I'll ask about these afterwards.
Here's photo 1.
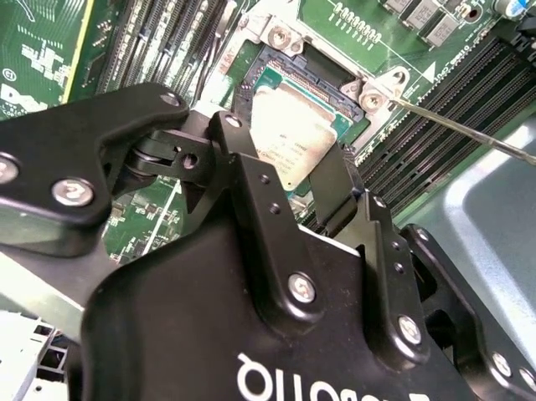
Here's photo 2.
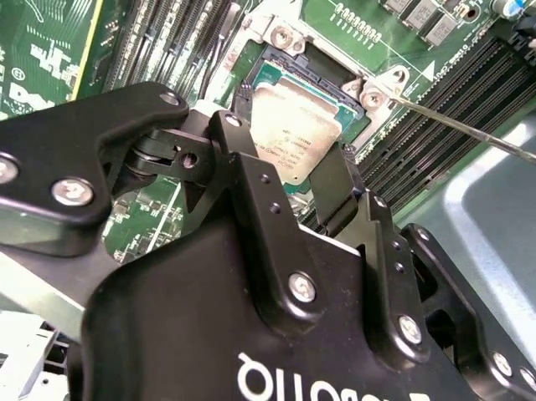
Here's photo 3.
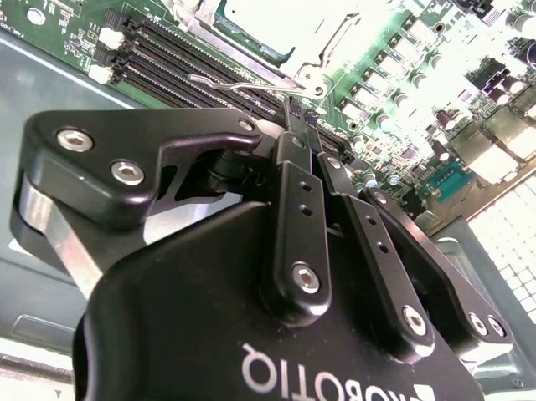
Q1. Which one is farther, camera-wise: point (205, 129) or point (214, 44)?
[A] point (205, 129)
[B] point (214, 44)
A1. B

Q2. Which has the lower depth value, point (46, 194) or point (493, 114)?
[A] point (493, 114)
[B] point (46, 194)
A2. B

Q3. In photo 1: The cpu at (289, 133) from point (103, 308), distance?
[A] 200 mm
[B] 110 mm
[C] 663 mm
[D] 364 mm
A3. B

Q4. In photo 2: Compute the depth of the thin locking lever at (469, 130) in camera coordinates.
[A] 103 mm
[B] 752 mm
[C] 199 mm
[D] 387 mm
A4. A

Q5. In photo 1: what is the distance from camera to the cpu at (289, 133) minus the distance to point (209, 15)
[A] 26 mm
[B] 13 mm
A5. A

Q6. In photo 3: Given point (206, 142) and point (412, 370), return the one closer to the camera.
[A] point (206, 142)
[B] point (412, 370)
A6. B

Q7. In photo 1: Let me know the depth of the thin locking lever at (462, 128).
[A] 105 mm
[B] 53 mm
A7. A

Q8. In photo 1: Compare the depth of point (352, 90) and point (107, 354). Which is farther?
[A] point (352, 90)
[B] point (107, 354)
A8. A

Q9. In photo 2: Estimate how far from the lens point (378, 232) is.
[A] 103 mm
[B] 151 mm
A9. A

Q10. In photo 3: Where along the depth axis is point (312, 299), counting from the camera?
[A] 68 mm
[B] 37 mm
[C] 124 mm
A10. A

